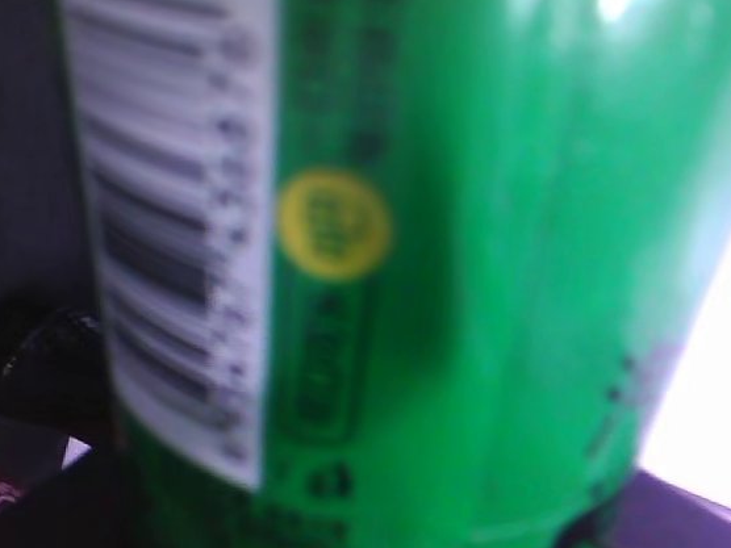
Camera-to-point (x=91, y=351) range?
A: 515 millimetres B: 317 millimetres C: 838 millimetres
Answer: B
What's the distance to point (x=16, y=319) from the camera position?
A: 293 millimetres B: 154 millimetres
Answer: A
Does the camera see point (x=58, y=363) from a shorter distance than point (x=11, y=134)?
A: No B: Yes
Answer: A
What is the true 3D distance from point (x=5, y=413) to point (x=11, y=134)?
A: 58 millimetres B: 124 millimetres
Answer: B
